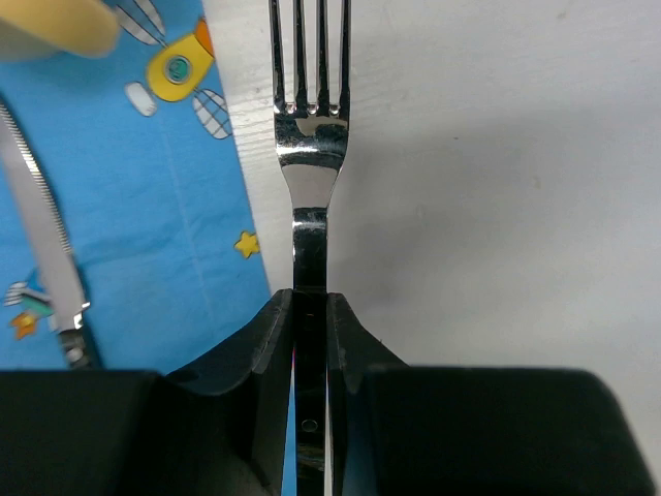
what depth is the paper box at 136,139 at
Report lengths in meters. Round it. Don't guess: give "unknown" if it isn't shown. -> unknown
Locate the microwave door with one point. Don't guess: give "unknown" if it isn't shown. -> unknown
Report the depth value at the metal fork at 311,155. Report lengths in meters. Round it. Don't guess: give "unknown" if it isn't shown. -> The z-distance from the camera to the metal fork at 311,155 is 0.13 m.
